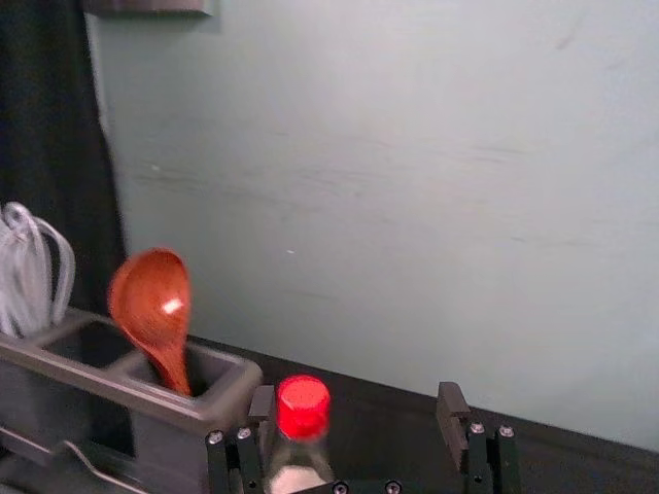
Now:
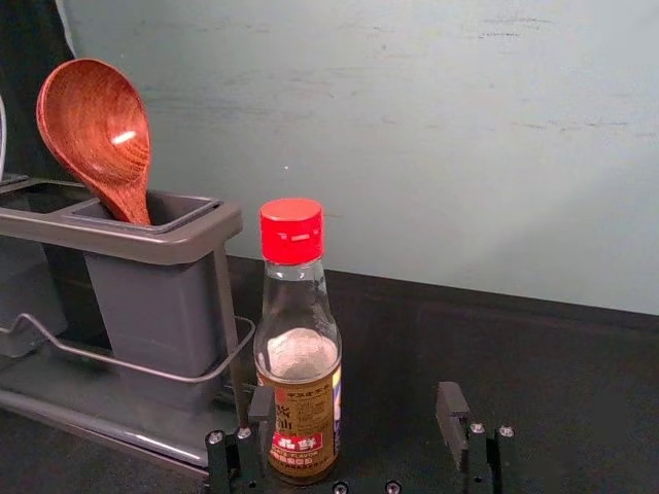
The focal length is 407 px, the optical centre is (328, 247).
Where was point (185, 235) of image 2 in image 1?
[218, 408]
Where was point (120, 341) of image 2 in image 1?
[150, 473]
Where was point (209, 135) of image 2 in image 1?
[222, 215]
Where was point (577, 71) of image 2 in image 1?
[555, 197]
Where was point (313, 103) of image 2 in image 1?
[320, 199]
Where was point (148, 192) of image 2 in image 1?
[185, 346]
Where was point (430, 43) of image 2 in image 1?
[428, 160]
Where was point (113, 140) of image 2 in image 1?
[163, 308]
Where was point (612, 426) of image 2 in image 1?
out of view
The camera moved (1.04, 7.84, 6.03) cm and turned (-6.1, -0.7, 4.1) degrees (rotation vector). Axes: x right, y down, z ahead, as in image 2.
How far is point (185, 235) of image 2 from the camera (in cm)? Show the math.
Match in image 1: (218, 408)
Lens distortion: small
Corrected for the turn = (218, 408) rotated by (6.1, 0.7, -4.1) degrees = (237, 366)
Parallax in y = 366 - 235 = 131 px
Pixels from centre = 366 - 247 = 119 px
Depth = (focal length * move down - pixels from centre * move ahead) / parallax = (407 * 7.84 - 119 * 6.03) / 131 = (3190.88 - 717.57) / 131 = 2473.31 / 131 = 18.9 cm
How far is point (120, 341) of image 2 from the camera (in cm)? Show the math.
Match in image 1: (150, 473)
Lens distortion: small
Corrected for the turn = (150, 473) rotated by (6.1, 0.7, -4.1) degrees = (179, 429)
Parallax in y = 429 - 341 = 88 px
Pixels from centre = 429 - 247 = 182 px
Depth = (focal length * move down - pixels from centre * move ahead) / parallax = (407 * 7.84 - 182 * 6.03) / 88 = (3190.88 - 1097.46) / 88 = 2093.42 / 88 = 23.8 cm
